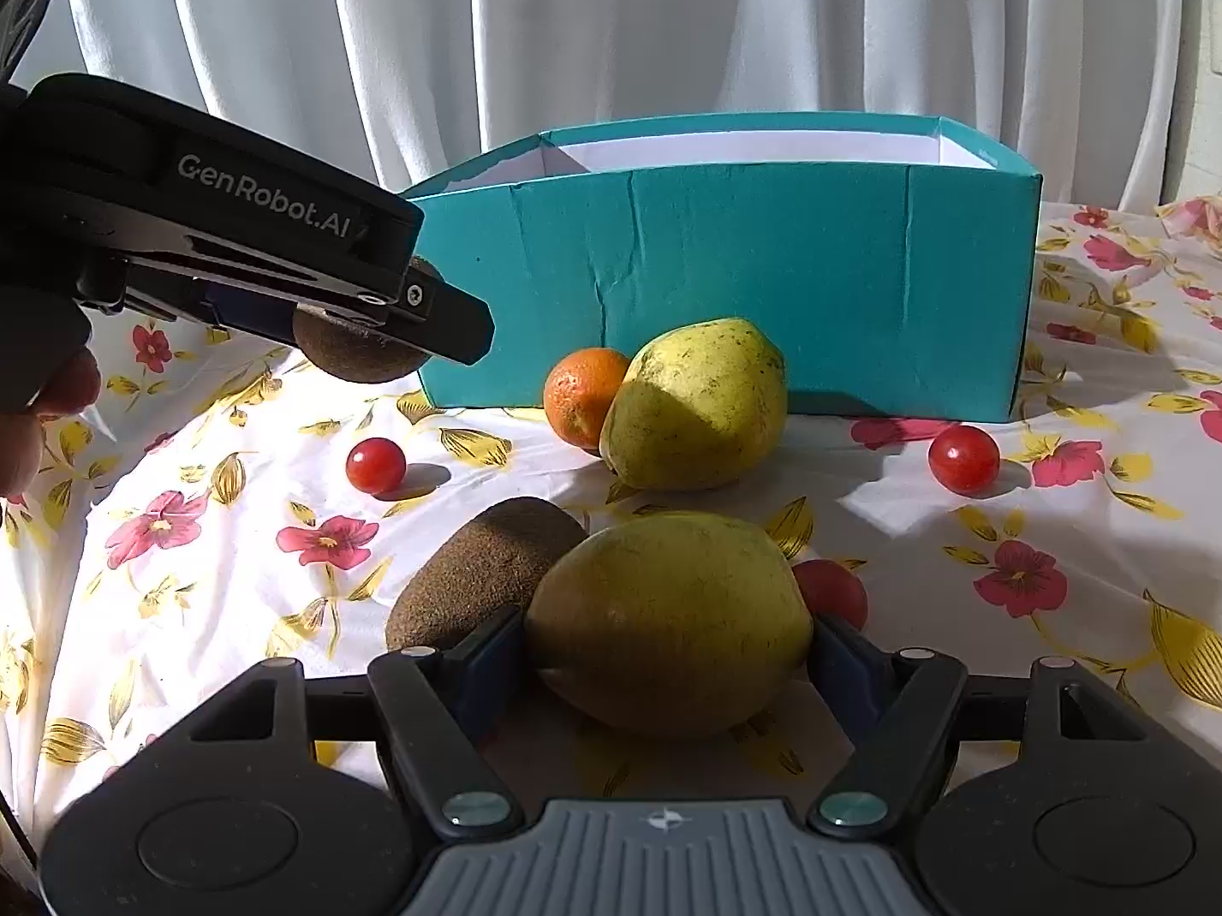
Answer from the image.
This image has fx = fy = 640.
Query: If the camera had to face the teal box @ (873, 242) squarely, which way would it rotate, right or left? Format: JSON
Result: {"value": "right"}
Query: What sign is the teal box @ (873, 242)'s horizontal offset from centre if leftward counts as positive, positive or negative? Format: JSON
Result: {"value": "negative"}
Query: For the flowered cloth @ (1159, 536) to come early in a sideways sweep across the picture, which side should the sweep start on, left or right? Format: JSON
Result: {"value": "right"}
